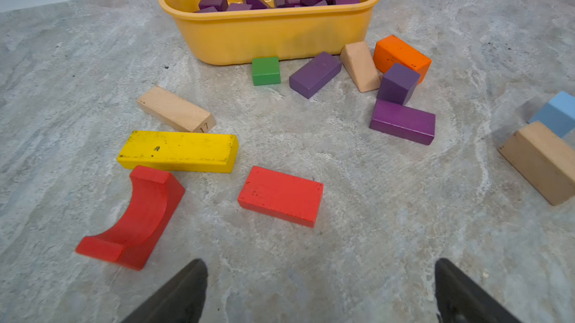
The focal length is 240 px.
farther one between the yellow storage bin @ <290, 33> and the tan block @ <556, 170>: the yellow storage bin
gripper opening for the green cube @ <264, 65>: 1.2 inches
